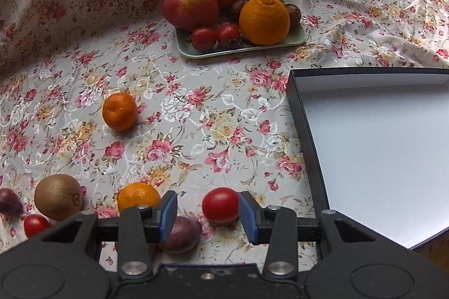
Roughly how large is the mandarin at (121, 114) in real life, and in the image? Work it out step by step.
Physical size: about 4.4 cm
Edge pixels: (111, 94), (129, 130)
Apparent size = sqrt((129 - 111)^2 + (130 - 94)^2) = 40 px
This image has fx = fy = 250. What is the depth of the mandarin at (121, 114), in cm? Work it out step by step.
Depth = focal length * physical size / apparent size = 250 * 4.4 / 40 = 27.5 cm
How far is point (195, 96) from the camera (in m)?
0.29
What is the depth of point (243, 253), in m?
0.21
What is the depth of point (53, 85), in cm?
32.0
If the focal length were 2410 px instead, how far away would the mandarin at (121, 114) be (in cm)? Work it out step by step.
Depth = focal length * physical size / apparent size = 2410 * 4.4 / 40 = 265.1 cm
